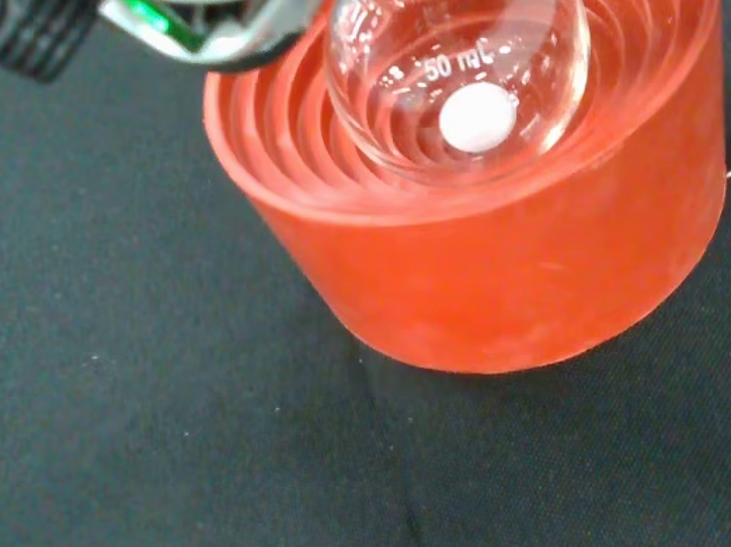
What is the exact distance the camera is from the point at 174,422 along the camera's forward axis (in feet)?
0.621

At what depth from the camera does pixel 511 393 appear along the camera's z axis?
16.6cm

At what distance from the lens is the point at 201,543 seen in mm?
171

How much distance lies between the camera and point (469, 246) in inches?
5.24

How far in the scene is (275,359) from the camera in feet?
0.620

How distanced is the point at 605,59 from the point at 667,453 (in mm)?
71

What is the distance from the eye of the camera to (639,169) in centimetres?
13.2

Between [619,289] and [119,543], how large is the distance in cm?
11.2

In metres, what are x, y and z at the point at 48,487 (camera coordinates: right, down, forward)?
(-0.069, 0.047, 0.191)

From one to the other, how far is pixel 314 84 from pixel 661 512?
105mm

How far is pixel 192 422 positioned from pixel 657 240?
104mm

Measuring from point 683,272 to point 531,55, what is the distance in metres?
0.052

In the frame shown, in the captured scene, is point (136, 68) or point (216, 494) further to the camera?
point (136, 68)

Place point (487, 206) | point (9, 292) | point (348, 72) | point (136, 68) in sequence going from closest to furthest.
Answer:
point (487, 206)
point (348, 72)
point (9, 292)
point (136, 68)

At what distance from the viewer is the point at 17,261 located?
234 millimetres

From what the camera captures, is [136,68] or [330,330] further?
[136,68]

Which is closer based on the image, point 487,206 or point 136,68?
point 487,206

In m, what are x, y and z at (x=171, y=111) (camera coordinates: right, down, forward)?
(-0.055, -0.046, 0.247)

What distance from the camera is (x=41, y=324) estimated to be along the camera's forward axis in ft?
0.716

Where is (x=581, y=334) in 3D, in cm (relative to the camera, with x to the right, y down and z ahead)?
(4.0, 1.1, 15.7)

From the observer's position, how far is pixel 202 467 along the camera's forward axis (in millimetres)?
181

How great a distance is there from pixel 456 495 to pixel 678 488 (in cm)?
3.9

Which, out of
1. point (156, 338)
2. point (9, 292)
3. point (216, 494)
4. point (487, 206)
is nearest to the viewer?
point (487, 206)
